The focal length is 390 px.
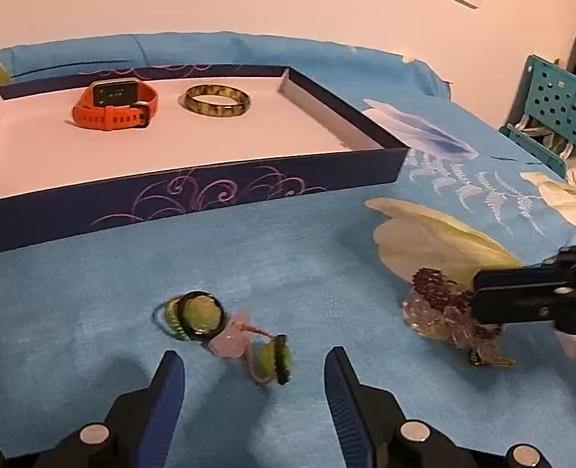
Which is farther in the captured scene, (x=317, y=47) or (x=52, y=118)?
(x=317, y=47)

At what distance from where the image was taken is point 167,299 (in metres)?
0.166

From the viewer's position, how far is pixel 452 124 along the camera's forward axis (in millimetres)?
483

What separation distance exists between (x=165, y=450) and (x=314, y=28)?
0.540m

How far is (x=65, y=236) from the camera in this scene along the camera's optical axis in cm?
17.8

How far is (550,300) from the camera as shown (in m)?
0.149

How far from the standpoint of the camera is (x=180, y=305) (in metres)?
0.156

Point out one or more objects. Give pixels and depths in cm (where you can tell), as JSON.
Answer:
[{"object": "orange watch", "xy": [116, 104]}, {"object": "green hair ties", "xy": [224, 331]}, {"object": "navy tray", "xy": [181, 196], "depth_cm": 20.6}]

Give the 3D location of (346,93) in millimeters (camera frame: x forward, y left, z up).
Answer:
(457, -74, 174)

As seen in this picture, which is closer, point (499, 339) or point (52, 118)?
point (499, 339)

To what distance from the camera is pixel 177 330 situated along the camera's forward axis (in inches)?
5.91

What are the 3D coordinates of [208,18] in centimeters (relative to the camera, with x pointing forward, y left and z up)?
(40.9, 8.9, 26.2)

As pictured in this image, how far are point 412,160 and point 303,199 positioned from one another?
0.151m

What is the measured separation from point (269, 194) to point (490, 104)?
2.846ft

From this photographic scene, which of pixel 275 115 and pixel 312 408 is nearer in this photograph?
pixel 312 408

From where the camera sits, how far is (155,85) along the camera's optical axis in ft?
1.072

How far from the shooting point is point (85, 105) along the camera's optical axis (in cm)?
26.2

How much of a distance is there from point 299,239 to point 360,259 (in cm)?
3.7
